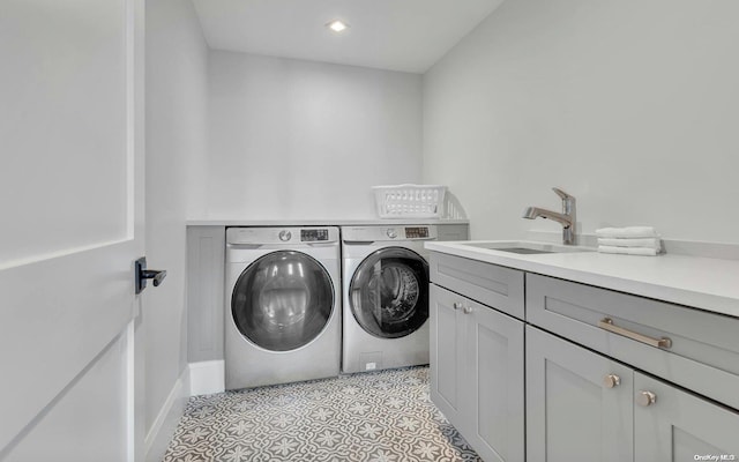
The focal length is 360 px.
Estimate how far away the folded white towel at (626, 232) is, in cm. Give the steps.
Opposite edges: (595, 232), (656, 232)
True span ≈ 22.3 cm
Span in pixels = 656 − 595 = 61 px
Depth = focal length × true span / span in pixels = 360 × 22.3 / 61 = 131.6 cm
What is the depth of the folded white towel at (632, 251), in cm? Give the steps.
Opposite edges: (597, 249), (660, 252)
True span ≈ 22.5 cm
Span in pixels = √((660 − 597)² + (252 − 249)²) = 63 px
Depth = focal length × true span / span in pixels = 360 × 22.5 / 63 = 128.6 cm
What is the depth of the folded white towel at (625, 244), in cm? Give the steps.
Opposite edges: (598, 243), (661, 243)
True span ≈ 22.8 cm
Span in pixels = 661 − 598 = 63 px
Depth = focal length × true span / span in pixels = 360 × 22.8 / 63 = 130.3 cm
